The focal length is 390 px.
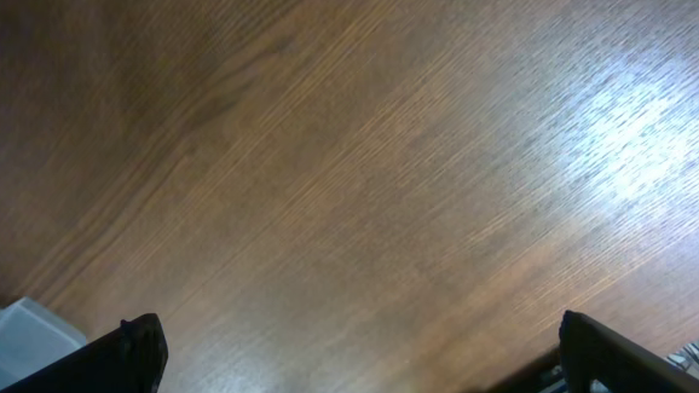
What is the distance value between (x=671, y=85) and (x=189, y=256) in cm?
34.9

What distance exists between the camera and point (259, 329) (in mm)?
327

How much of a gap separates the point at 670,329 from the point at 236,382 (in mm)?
363

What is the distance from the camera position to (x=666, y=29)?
0.225 m

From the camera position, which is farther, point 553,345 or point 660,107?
point 553,345

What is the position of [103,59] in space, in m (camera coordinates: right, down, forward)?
(-0.158, -0.088, 0.250)

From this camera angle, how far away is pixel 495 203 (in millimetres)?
273

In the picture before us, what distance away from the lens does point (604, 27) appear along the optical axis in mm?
227

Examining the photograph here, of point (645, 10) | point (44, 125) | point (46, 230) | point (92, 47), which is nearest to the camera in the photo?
point (645, 10)

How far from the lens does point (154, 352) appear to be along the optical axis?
0.092 metres

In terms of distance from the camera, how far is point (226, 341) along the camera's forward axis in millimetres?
334

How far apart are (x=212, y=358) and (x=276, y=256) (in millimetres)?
122

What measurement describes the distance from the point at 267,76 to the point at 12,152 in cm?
19.5

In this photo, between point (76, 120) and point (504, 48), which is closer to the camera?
point (504, 48)

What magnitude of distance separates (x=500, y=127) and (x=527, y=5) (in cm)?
7.3

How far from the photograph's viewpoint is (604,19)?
22.5 centimetres

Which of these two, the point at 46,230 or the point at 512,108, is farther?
the point at 46,230

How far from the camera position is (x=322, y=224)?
0.286 metres

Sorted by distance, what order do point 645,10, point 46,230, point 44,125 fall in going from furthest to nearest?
point 46,230, point 44,125, point 645,10

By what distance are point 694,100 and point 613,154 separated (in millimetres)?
54

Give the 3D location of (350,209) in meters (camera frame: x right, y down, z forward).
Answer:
(0.001, 0.009, 0.281)

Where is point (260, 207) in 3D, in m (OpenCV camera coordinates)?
(-0.064, 0.008, 0.284)

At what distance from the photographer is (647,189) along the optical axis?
0.863 ft
